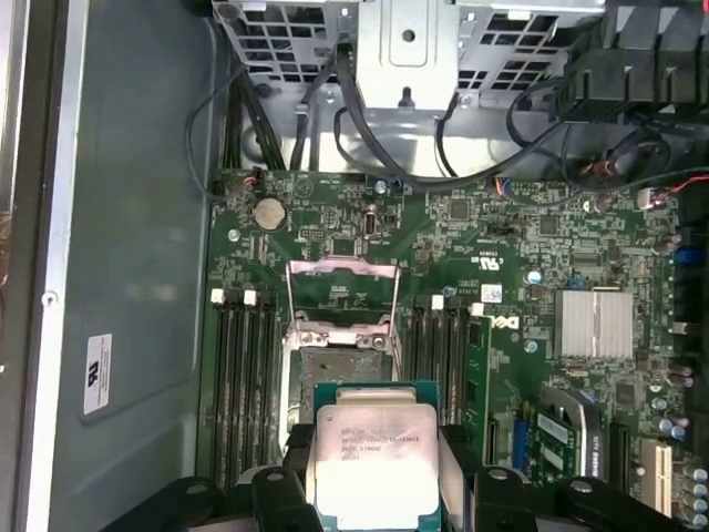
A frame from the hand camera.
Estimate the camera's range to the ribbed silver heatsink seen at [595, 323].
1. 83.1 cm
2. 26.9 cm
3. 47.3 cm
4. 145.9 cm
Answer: 2.
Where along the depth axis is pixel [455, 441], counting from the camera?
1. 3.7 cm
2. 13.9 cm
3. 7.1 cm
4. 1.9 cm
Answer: 2.
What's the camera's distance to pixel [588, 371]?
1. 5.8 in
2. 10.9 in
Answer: 2.
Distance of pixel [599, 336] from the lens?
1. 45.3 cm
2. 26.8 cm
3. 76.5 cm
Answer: 2.
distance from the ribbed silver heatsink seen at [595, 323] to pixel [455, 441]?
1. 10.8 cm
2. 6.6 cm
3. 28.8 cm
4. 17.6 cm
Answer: 4.
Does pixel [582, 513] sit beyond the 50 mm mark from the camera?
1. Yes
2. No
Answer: 1.
